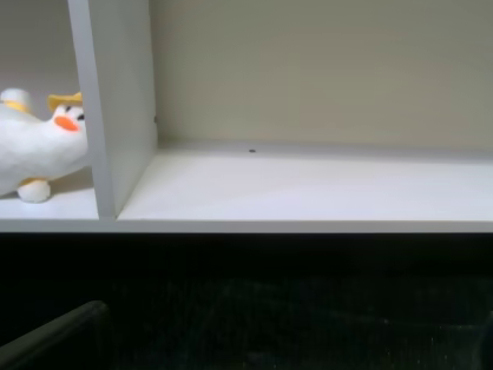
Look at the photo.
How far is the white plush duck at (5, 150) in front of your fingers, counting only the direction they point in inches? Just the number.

7.7

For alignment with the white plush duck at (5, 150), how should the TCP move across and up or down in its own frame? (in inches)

left: 8.9, down: 1.4

